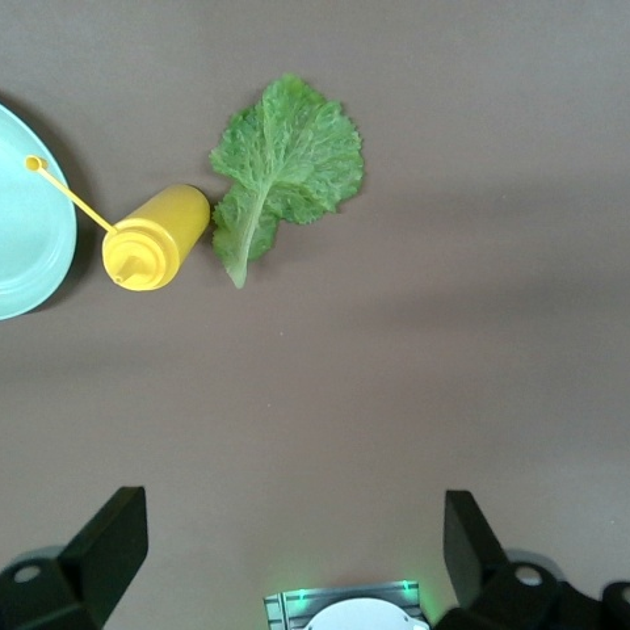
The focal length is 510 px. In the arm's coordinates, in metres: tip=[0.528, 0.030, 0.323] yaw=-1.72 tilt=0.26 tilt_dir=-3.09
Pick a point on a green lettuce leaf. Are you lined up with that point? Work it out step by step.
Green lettuce leaf: at (288, 151)
Where the gripper would land: (299, 254)
Gap right in the picture ≈ -0.007 m
Gap up in the picture ≈ 0.092 m
Picture right, in the arm's axes = (cos(yaw), sin(yaw)) = (cos(-1.72), sin(-1.72)) = (-0.149, -0.989)
Picture up, in the arm's axes = (-sin(yaw), cos(yaw)) = (0.989, -0.149)
Move = gap right × picture right + gap up × picture up = -0.007 × (-0.149, -0.989) + 0.092 × (0.989, -0.149) = (0.092, -0.007) m
Goal = tip + move = (0.528, 0.030) + (0.092, -0.007) = (0.620, 0.023) m
Distance to move = √(0.092² + (-0.007)²) = 0.092 m
Lined up (within 0.02 m)? 0.092 ≥ 0.02, so no
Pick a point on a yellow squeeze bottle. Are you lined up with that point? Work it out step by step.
Yellow squeeze bottle: at (148, 243)
Where the gripper would land: (299, 254)
Gap right in the picture ≈ -0.090 m
Gap up in the picture ≈ 0.046 m
Picture right, in the arm's axes = (cos(yaw), sin(yaw)) = (cos(-1.72), sin(-1.72)) = (-0.149, -0.989)
Picture up, in the arm's axes = (-sin(yaw), cos(yaw)) = (0.989, -0.149)
Move = gap right × picture right + gap up × picture up = -0.090 × (-0.149, -0.989) + 0.046 × (0.989, -0.149) = (0.059, 0.082) m
Goal = tip + move = (0.528, 0.030) + (0.059, 0.082) = (0.587, 0.112) m
Distance to move = √(0.059² + 0.082²) = 0.101 m
Lined up (within 0.02 m)? 0.101 ≥ 0.02, so no
